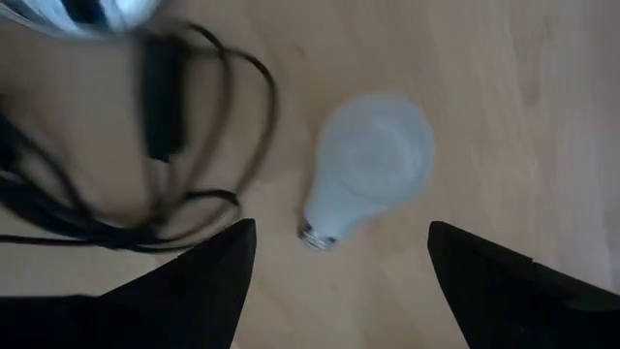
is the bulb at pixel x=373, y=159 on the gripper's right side yes
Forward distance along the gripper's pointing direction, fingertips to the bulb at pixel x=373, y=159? About 0.092 m.
